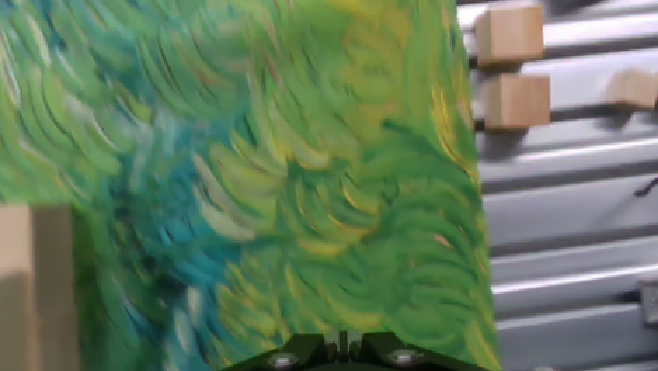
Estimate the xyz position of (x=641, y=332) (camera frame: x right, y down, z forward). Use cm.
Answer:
(19.7, 9.2, 39.6)

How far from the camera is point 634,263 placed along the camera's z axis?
0.396 meters

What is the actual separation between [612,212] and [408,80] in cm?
15.4

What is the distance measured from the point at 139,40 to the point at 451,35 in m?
0.185

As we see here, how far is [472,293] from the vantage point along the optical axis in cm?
38.7

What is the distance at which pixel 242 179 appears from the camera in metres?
0.377

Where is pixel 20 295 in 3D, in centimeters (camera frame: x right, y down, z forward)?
(-14.3, 5.1, 30.4)

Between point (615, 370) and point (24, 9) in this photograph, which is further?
point (615, 370)

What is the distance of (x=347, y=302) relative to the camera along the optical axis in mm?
381

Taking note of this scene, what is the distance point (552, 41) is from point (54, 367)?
0.340m

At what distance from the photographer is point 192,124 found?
14.76 inches

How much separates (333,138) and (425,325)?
126mm

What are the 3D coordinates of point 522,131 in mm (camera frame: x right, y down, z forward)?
(121, -34, 391)

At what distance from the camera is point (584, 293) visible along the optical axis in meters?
0.394

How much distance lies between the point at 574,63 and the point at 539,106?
2.17 inches

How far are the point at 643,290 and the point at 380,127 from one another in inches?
7.60

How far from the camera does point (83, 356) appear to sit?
370 mm

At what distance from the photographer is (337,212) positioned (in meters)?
0.381

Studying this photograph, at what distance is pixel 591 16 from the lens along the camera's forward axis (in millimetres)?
395

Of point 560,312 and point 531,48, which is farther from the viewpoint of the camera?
point 560,312
